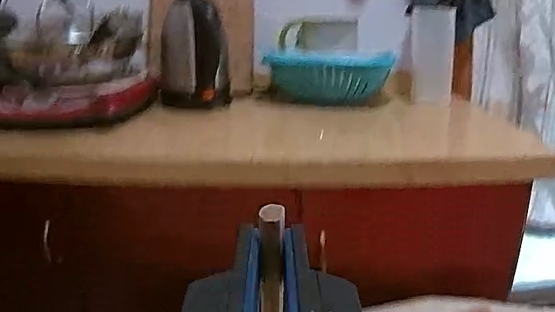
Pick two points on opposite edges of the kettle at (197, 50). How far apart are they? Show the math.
Physical size ≈ 13.5 cm
Edges: (161, 50), (227, 50)
Size in the image = 227 − 161 = 66 px
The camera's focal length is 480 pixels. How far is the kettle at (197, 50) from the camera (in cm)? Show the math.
Depth = focal length × physical size / size in the image = 480 × 13.5 / 66 = 98.2 cm
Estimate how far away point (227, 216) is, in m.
0.67
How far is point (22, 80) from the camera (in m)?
0.83
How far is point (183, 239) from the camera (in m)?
0.68
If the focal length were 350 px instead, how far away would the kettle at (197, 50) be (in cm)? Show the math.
Depth = focal length × physical size / size in the image = 350 × 13.5 / 66 = 71.6 cm
